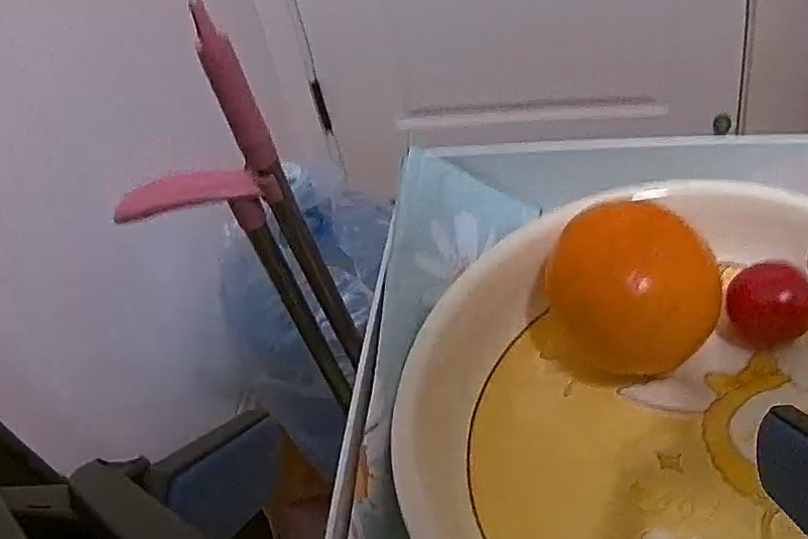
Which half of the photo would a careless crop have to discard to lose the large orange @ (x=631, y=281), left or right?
right

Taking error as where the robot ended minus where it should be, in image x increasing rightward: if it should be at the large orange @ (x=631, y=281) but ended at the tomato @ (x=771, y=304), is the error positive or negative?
positive

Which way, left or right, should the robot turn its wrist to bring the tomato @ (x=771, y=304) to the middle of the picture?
right

